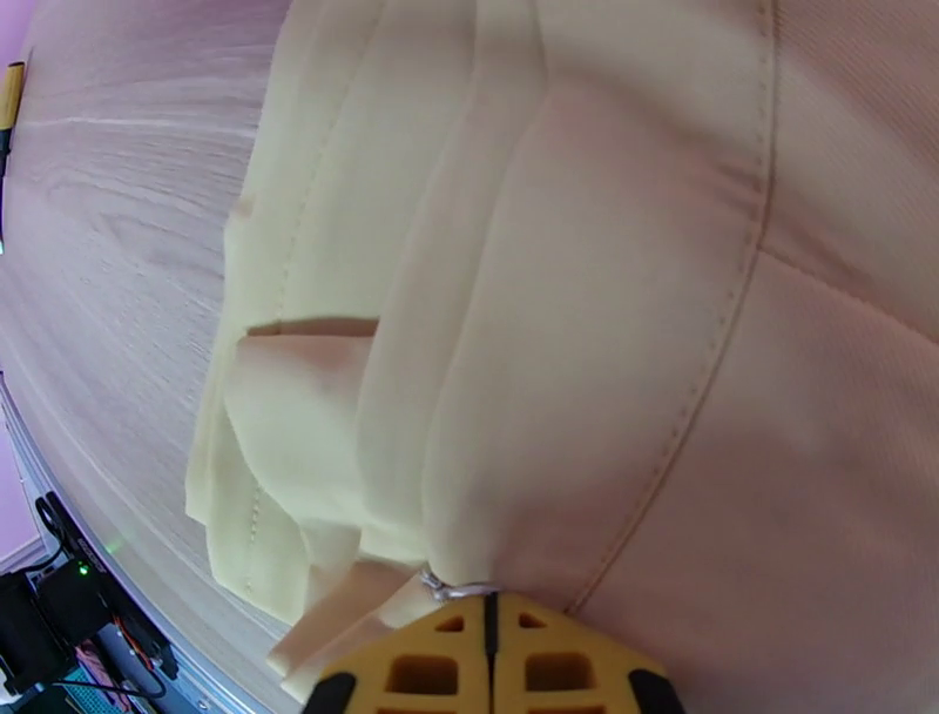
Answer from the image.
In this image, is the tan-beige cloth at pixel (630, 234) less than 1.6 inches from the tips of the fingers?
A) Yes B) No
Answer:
B
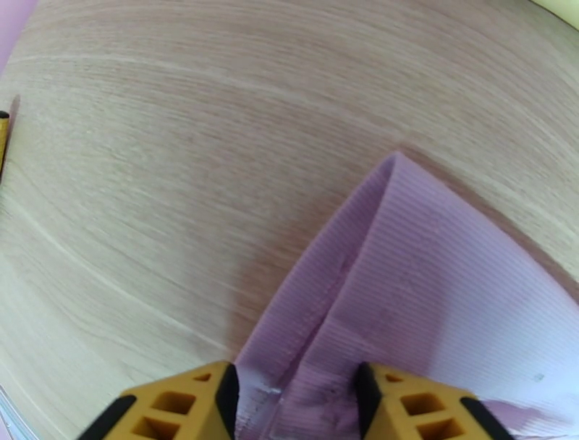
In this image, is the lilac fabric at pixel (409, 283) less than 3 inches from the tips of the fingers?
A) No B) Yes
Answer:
B
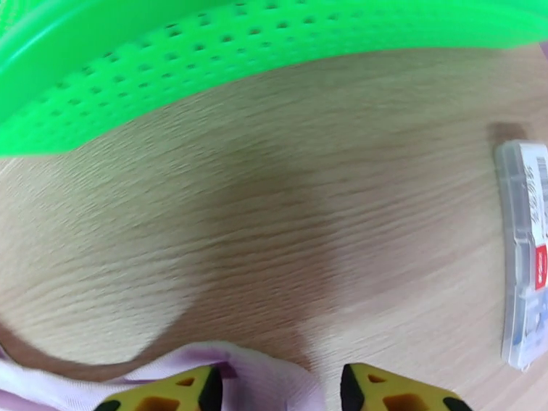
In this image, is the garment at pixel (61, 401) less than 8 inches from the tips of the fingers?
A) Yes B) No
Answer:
A
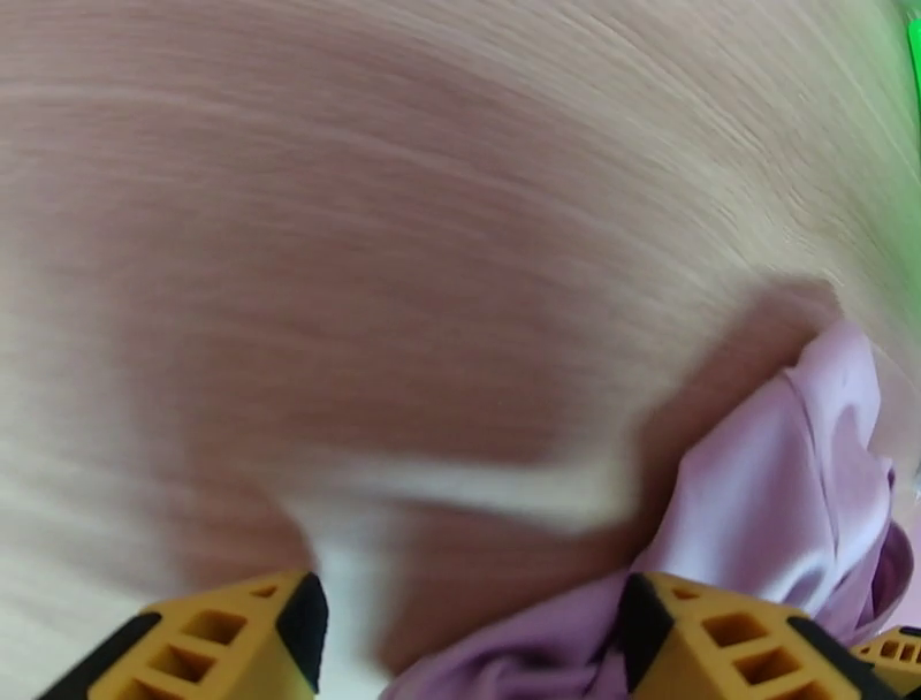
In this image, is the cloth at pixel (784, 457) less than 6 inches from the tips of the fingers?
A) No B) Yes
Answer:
B
